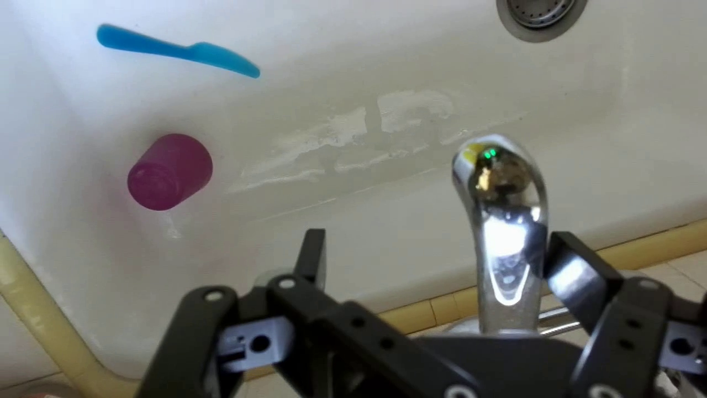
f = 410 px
The purple cup is roughly 2.9 inches across.
The true length of the purple cup, not its pixel size, is 4.1 inches.
The segment joining the slim blue knife at (x=116, y=37) and the purple cup at (x=170, y=173) has a length of 6.4 inches.
